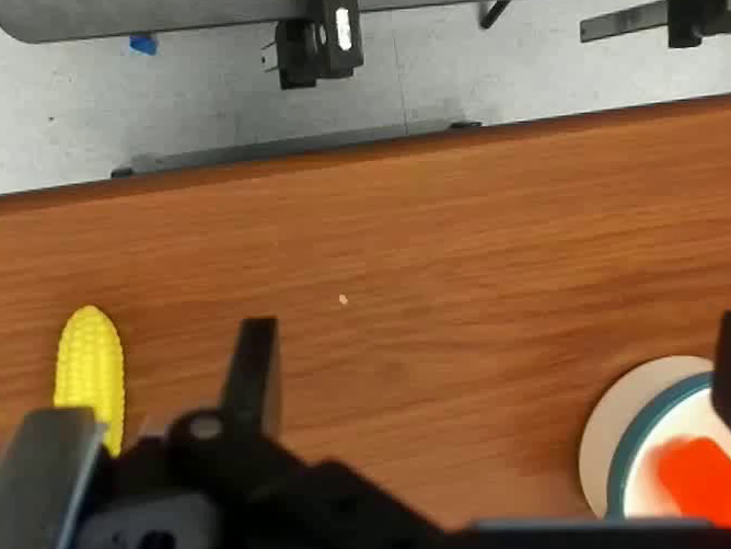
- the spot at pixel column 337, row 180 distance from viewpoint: 0.424 metres
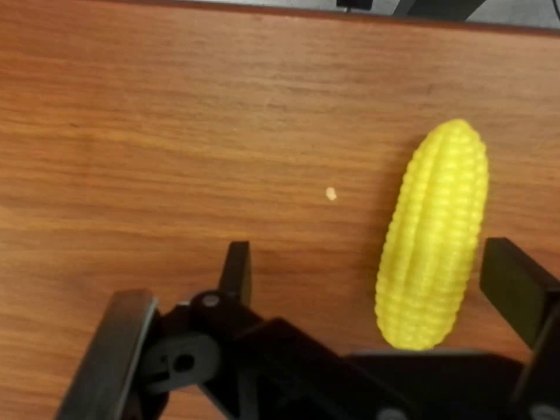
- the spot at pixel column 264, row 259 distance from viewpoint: 0.200 metres
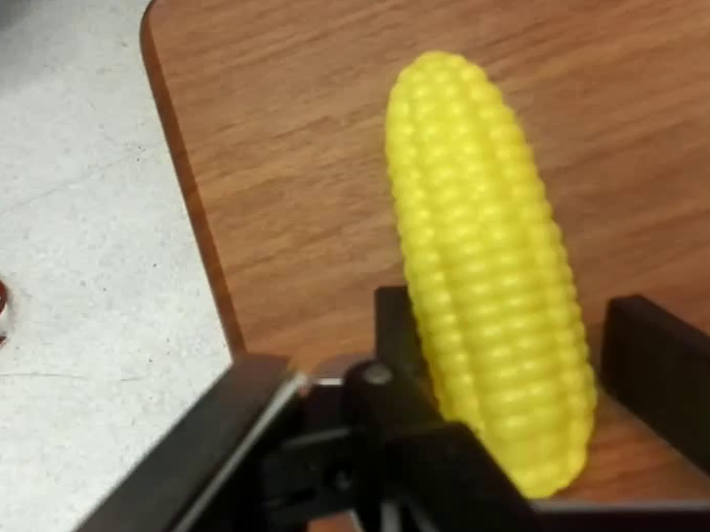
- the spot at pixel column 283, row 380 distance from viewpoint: 0.124 metres
